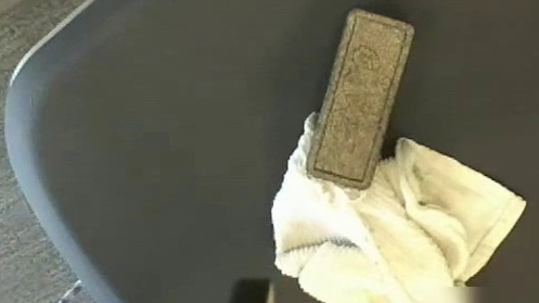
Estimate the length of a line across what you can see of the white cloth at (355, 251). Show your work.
Actual size ≈ 16.4 cm
Endpoints: (272, 217), (466, 298)
Apparent size = √((466 − 272)² + (298 − 217)²) = 210 px
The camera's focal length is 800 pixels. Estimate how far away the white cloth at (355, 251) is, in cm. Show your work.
Distance from the camera = focal length × actual size / apparent size = 800 × 16.4 / 210 = 62.5 cm
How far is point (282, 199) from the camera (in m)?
0.623
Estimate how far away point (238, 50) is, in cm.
62.0
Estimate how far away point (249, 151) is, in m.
0.654
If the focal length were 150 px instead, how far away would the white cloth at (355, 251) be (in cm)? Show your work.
Distance from the camera = focal length × actual size / apparent size = 150 × 16.4 / 210 = 11.7 cm
